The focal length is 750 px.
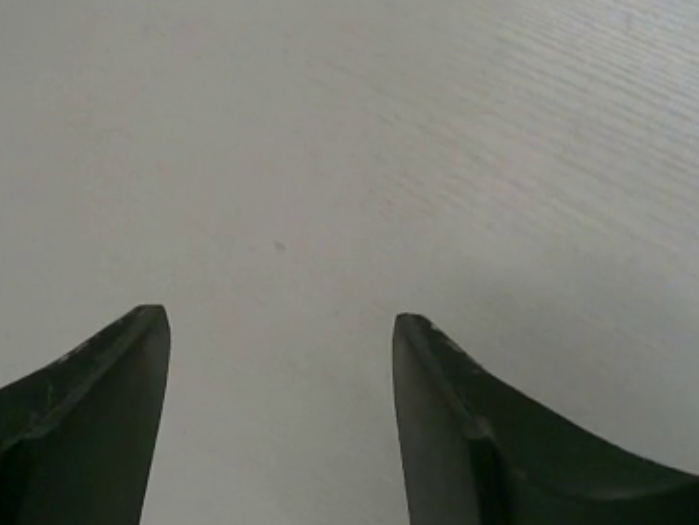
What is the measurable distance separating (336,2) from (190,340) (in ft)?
0.575

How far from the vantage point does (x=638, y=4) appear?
291 mm

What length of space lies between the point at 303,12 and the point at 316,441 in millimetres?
198

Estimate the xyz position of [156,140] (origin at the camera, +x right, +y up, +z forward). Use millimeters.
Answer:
(-99, 62, 376)

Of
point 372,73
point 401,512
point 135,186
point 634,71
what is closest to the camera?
point 401,512

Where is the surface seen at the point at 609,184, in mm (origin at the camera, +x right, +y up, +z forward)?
(101, 30, 297)

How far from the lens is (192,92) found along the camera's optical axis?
0.367 m

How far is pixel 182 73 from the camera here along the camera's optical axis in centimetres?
36.9

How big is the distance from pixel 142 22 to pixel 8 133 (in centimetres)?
10.7

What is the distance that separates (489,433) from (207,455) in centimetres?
30.3

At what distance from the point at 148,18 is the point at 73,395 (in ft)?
1.049

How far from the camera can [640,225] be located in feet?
0.961

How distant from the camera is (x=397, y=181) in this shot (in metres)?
0.329

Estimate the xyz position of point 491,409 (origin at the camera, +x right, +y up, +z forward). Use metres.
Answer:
(0.018, -0.018, 0.096)

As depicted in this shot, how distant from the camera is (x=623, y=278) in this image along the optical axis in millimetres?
296

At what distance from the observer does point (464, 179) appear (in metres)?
0.318

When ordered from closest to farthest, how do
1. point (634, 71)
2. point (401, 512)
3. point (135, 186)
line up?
point (401, 512) < point (634, 71) < point (135, 186)

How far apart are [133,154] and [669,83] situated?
0.251m

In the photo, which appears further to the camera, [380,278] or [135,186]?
[135,186]

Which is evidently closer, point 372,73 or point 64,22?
point 372,73

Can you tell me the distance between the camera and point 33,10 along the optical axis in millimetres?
406

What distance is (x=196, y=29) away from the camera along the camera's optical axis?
1.200ft

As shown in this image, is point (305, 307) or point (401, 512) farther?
point (305, 307)
